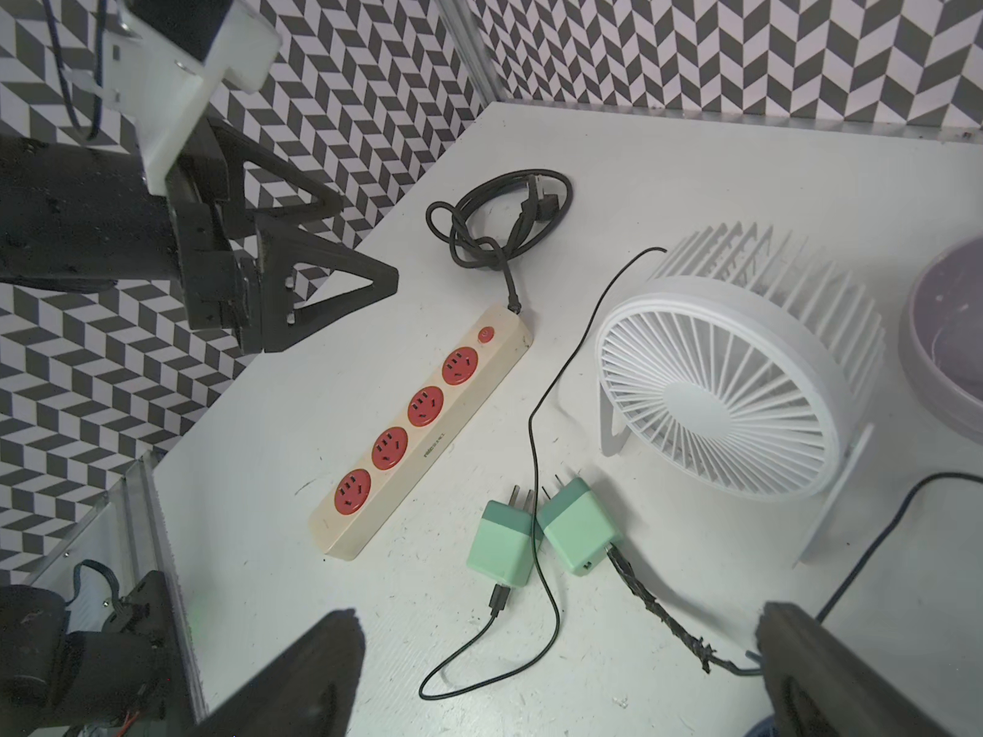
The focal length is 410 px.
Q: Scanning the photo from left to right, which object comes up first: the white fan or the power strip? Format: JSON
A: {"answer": "the power strip"}
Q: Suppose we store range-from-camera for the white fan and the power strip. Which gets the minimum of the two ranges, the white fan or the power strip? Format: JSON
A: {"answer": "the white fan"}
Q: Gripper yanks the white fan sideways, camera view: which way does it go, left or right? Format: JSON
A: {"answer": "left"}
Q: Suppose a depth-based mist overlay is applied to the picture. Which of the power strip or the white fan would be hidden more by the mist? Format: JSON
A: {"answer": "the power strip"}
